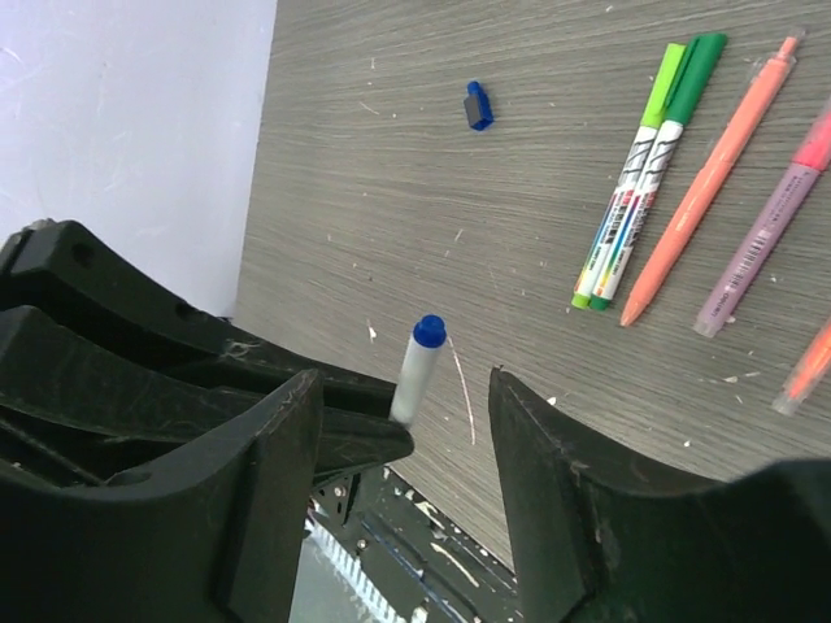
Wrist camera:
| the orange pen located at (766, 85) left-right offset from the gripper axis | Right 0.158 m |
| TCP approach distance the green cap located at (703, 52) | 0.166 m |
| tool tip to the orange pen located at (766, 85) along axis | 0.136 m |
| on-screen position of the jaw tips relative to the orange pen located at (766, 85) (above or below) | Below |
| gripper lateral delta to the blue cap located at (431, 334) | Right 0.009 m |
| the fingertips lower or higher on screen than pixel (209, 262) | Lower |
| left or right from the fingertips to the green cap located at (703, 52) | Right |
